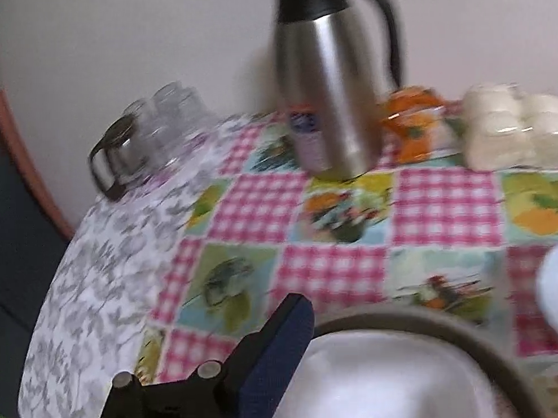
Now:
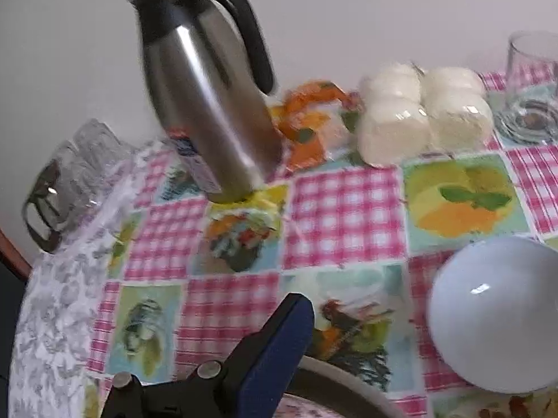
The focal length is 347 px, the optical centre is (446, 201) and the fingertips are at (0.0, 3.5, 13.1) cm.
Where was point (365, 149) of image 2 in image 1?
[471, 153]
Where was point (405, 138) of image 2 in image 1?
[507, 149]
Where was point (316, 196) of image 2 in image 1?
[422, 187]
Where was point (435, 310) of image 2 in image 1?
[540, 287]
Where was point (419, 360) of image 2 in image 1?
[513, 331]
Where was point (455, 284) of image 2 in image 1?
[556, 269]
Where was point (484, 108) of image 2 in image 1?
out of view
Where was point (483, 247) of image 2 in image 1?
out of view
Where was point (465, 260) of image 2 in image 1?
out of view
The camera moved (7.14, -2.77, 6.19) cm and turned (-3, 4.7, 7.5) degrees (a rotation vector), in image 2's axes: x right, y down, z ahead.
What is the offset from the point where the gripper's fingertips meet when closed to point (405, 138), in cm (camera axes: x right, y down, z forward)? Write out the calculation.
Same point in image 1: (507, 149)
Lens distortion: small
Corrected for the turn = (507, 149) rotated by (3, -4.7, -7.5) degrees = (470, 125)
Parallax in x = 470 - 405 = 65 px
Pixels from centre = 470 - 446 = 24 px
Depth = (focal length * move right - pixels from centre * move ahead) / parallax = (347 * 7.14 - 24 * 6.19) / 65 = (2477.58 - 148.56) / 65 = 2329.02 / 65 = 35.8 cm
Right of the camera = (x - centre x) * depth / focal length = (405 - 446) * 35.8 / 347 = -4.2 cm
Down from the camera = (y - centre y) * depth / focal length = (138 - 201) * 35.8 / 347 = -6.5 cm
From the fingertips = (right, down, depth) - fingertips = (-4.2, -6.5, 35.8) - (0.0, 3.5, 13.1) = (-4.2, -10.0, 22.7) cm
Between the fingers? no
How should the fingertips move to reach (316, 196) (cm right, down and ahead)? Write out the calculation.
Same point in image 1: (422, 187)
Lens distortion: too large to triangulate
Depth by eye: about 35.6 cm
Right of the camera: about -14.0 cm
Down from the camera: about -0.6 cm
From the fingertips = (right, down, depth) - fingertips = (-14.0, -0.6, 35.6) - (0.0, 3.5, 13.1) = (-14.0, -4.1, 22.5) cm
Between the fingers? no
